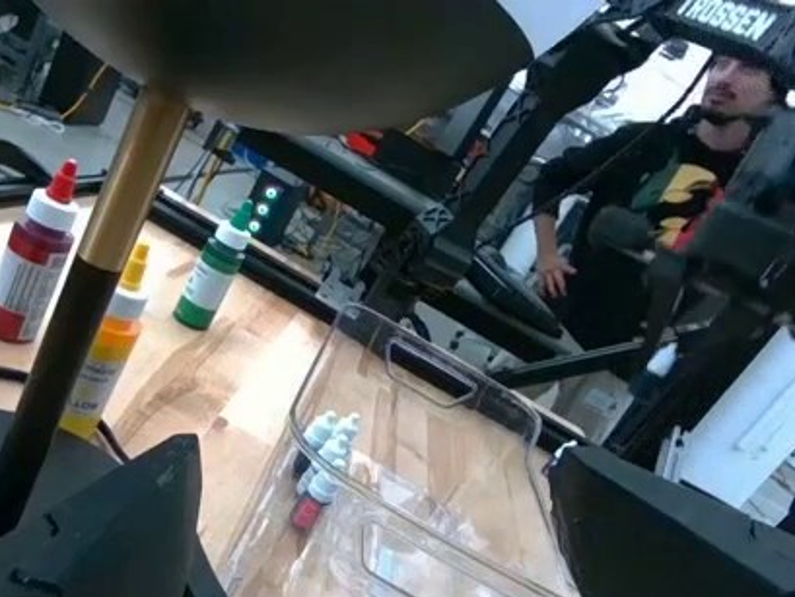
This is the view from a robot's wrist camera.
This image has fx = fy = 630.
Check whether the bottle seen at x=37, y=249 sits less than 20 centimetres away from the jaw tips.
No.
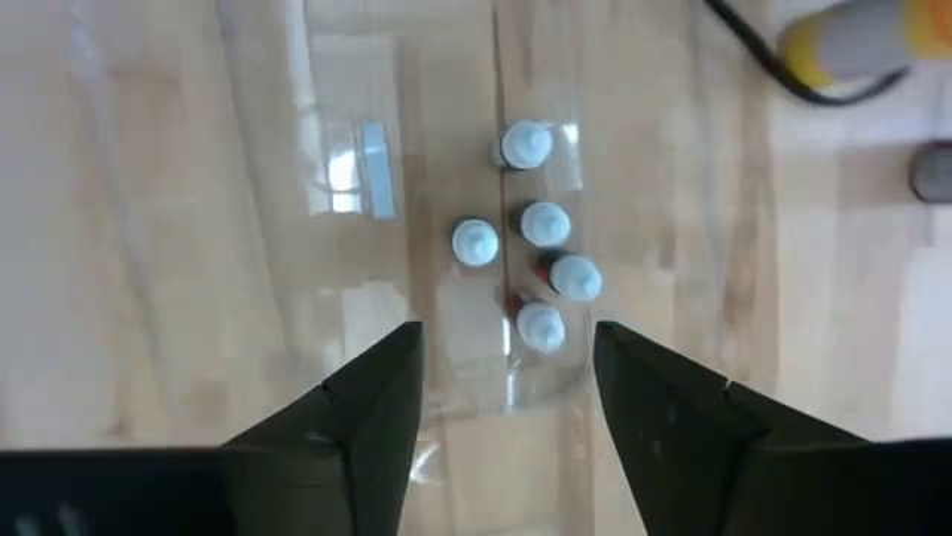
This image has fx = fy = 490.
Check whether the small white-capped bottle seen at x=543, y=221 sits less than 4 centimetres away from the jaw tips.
No.
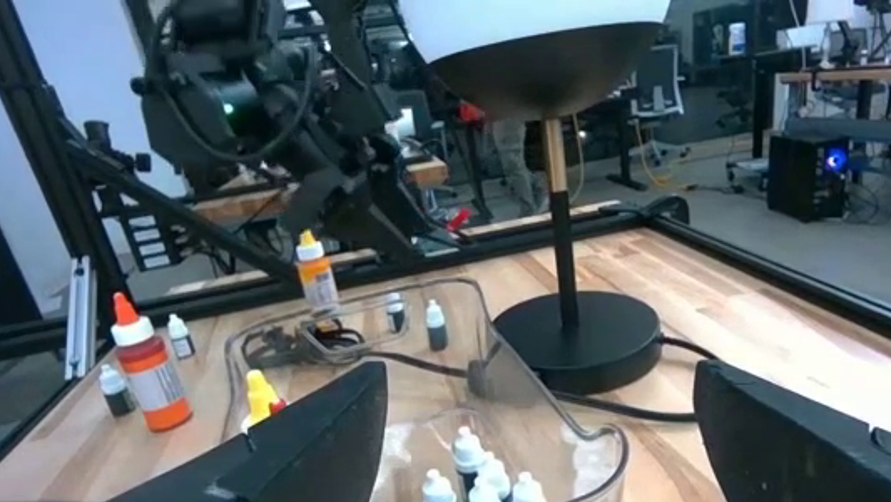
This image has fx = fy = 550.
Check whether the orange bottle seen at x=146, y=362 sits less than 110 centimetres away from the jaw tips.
Yes.
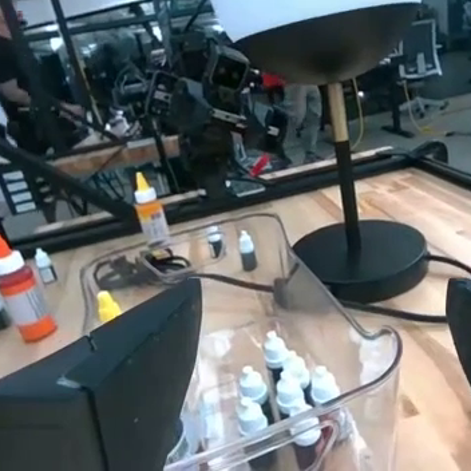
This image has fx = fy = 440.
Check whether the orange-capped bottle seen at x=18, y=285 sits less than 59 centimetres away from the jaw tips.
Yes.
